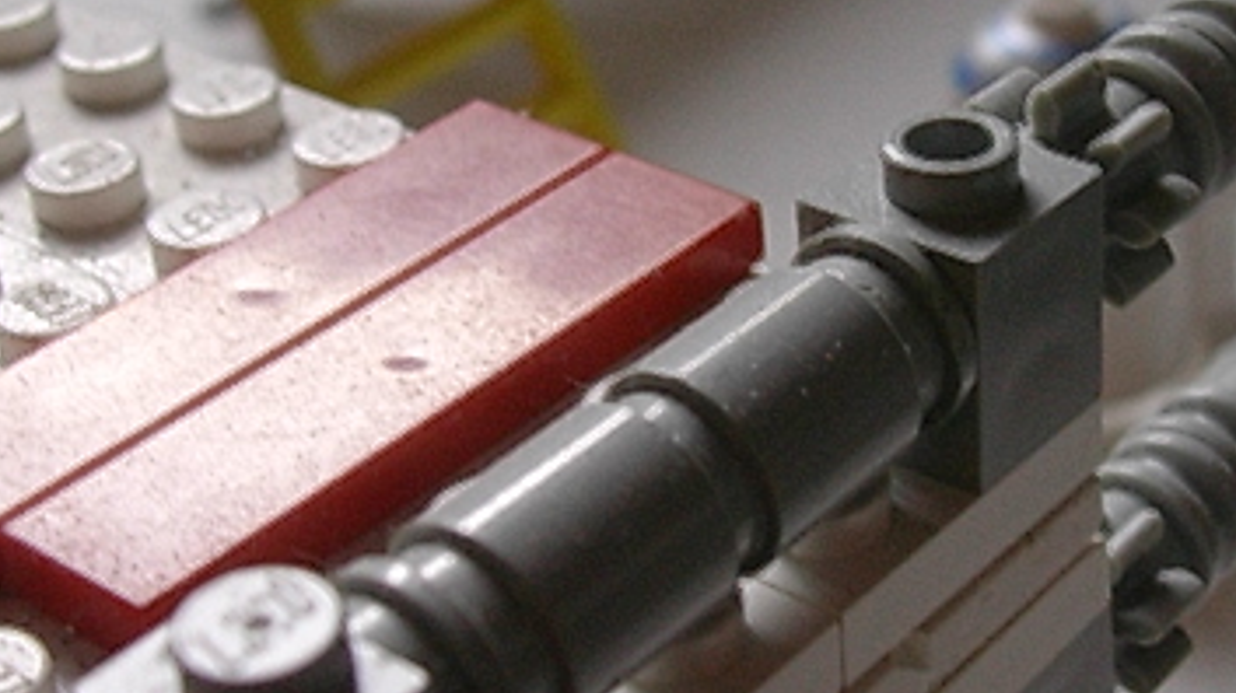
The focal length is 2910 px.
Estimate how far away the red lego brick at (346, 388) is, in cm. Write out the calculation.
Edge pixels: (51, 616), (740, 198)
True size ≈ 3.1 cm
Size in pixels = √((740 − 51)² + (616 − 198)²) = 806 px
Depth = focal length × true size / size in pixels = 2910 × 3.1 / 806 = 11.2 cm
